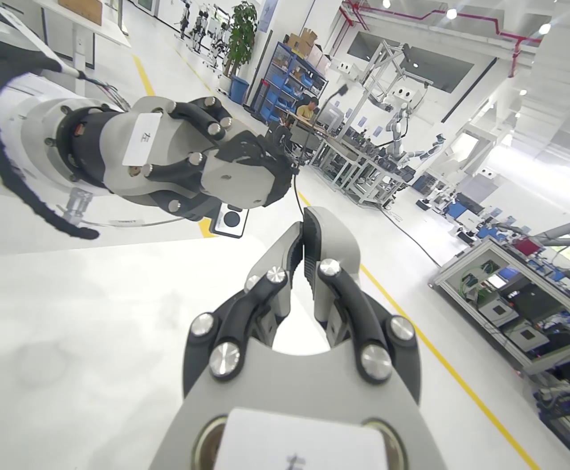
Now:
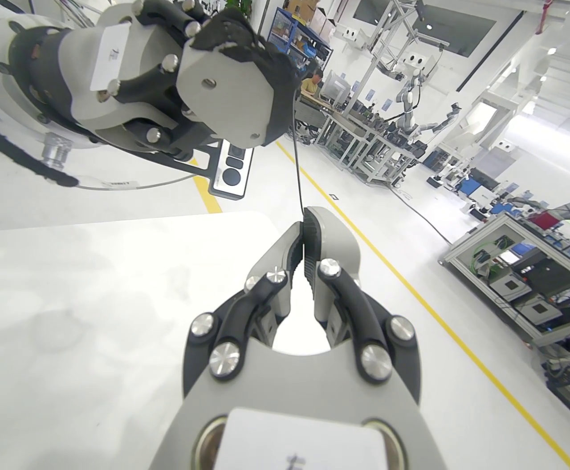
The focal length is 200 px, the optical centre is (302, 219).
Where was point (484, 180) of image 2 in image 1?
[469, 204]
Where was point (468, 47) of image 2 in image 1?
[451, 84]
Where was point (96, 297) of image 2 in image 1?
[86, 326]
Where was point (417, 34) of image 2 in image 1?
[404, 72]
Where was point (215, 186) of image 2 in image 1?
[217, 227]
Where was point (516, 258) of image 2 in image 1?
[503, 282]
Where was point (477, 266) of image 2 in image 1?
[465, 290]
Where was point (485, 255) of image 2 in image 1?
[472, 279]
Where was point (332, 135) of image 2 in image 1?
[326, 157]
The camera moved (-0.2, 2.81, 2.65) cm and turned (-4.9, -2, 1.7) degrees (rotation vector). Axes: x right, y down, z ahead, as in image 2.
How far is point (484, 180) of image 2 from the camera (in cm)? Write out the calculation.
Match in image 1: (469, 204)
Lens distortion: small
Without the rotation = (469, 204) rotated by (4.9, 2, -1.7) degrees = (482, 181)
Parallax in x = 482 - 484 = -2 px, too small to triangulate
Estimated depth: about 530.6 cm
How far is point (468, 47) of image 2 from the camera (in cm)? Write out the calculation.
Match in image 1: (451, 84)
Lens distortion: small
Without the rotation = (451, 84) rotated by (4.9, 2, -1.7) degrees = (468, 48)
Parallax in y = 48 - 47 = 1 px, too small to triangulate
Estimated depth: about 451.1 cm
